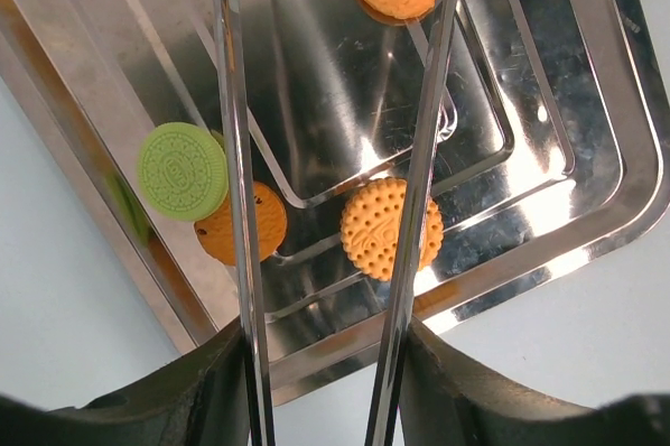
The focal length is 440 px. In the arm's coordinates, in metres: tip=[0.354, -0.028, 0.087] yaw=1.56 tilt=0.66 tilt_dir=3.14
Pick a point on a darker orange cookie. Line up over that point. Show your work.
Darker orange cookie: at (213, 230)
Spot straight below the gripper: (328, 269)
Error right in the picture ≈ -0.054 m
Error up in the picture ≈ 0.021 m
Picture right, in the arm's axes = (cos(yaw), sin(yaw)) = (cos(1.56), sin(1.56)) = (0.011, 1.000)
Picture up, in the arm's axes = (-sin(yaw), cos(yaw)) = (-1.000, 0.011)
Move = error right · picture right + error up · picture up = -0.054 · (0.011, 1.000) + 0.021 · (-1.000, 0.011) = (-0.022, -0.054) m
New position = tip + move = (0.354, -0.028) + (-0.022, -0.054) = (0.332, -0.082) m
Distance to move = √((-0.022)² + (-0.054)²) = 0.058 m
Lined up before moving (within 0.02 m)? 0.058 ≥ 0.02, so no
